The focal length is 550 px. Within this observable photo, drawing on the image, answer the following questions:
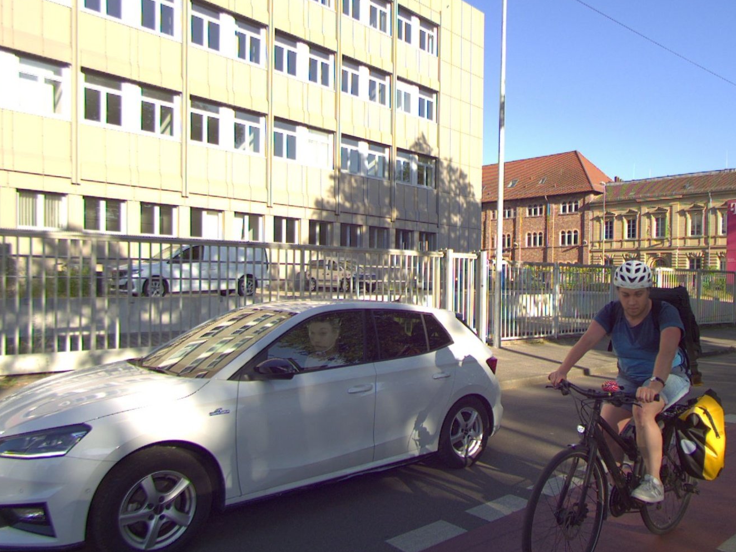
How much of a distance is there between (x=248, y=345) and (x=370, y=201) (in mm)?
32096

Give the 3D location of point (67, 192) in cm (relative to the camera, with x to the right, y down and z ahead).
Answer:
(-1256, -335, 2414)

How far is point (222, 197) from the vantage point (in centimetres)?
2875

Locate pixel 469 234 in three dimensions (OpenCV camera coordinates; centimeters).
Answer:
(786, -306, 4226)

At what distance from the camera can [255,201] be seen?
30.0m

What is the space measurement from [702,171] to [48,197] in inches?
2286

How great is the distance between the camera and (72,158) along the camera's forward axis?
79.4 feet

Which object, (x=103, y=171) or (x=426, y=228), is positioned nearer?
(x=103, y=171)

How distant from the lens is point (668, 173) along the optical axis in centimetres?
5826

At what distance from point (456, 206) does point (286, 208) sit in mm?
14966

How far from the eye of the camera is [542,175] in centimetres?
6711

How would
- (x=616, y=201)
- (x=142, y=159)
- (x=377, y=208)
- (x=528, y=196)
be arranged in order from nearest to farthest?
(x=142, y=159), (x=377, y=208), (x=616, y=201), (x=528, y=196)

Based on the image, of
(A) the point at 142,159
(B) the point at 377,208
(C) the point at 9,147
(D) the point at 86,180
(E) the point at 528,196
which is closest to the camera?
(C) the point at 9,147

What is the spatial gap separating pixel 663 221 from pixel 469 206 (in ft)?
83.7

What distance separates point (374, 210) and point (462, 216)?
9.16 m

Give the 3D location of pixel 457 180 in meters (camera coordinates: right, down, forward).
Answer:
(6.69, -6.86, 41.15)

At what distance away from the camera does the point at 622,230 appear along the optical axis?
2269 inches

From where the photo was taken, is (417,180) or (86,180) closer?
(86,180)

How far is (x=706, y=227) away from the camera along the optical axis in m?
51.4

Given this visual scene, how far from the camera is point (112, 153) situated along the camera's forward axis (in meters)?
25.4

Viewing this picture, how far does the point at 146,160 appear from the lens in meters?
26.3

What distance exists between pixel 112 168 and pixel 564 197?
50947 mm
